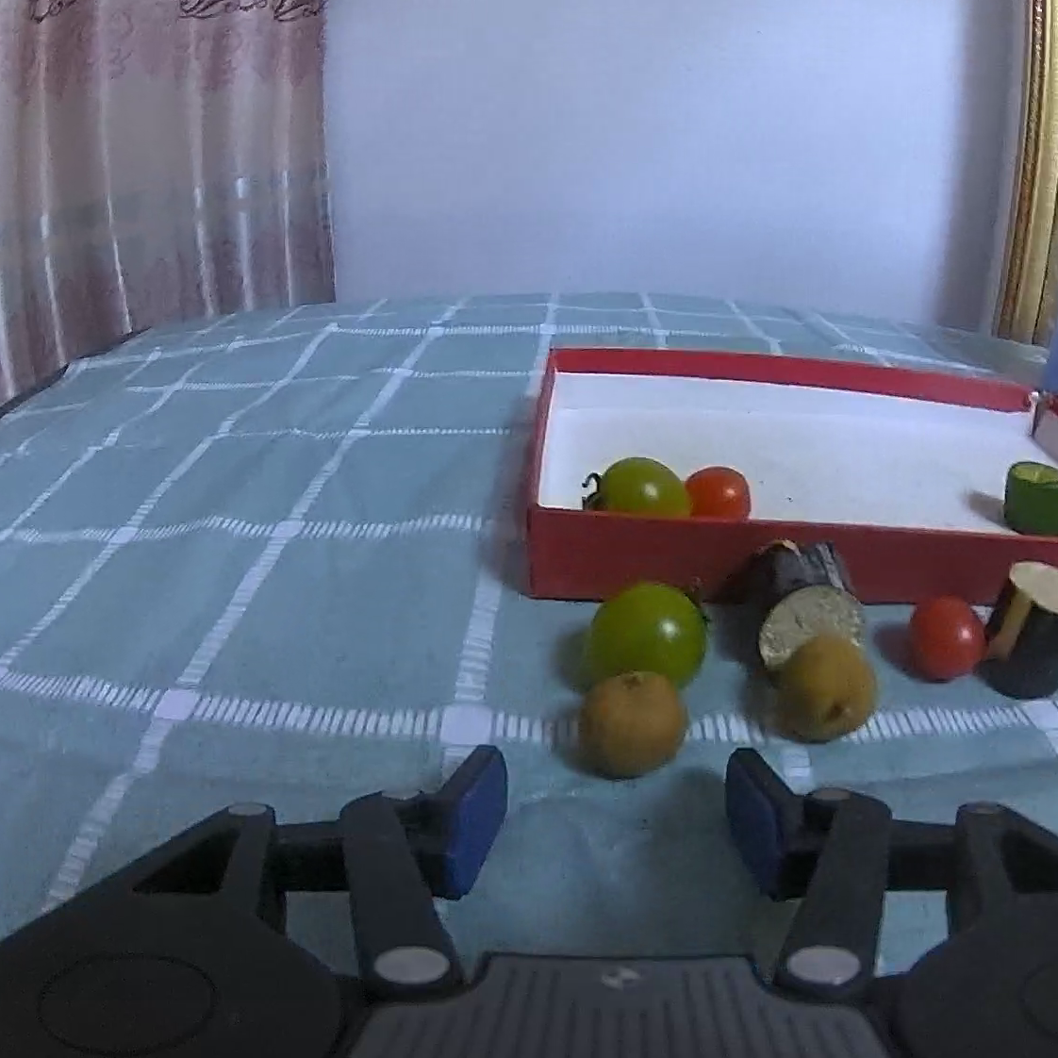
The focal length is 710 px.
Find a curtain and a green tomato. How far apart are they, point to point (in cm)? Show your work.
Curtain: pixel (102, 157), depth: about 62.4 cm
Green tomato: pixel (644, 487), depth: about 23.4 cm
Difference across the image: about 90.9 cm
Depth difference = 62.4 - 23.4 = 39.0 cm
Distance = sqrt(difference across the image^2 + depth difference^2) = sqrt(90.9^2 + 39.0^2) = 98.9 cm
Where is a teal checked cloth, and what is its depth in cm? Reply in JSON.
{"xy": [168, 562], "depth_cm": 24.2}
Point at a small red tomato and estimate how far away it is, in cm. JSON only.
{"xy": [719, 491], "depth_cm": 25.8}
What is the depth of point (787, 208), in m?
0.994
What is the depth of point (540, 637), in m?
0.217
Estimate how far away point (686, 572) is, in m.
0.226
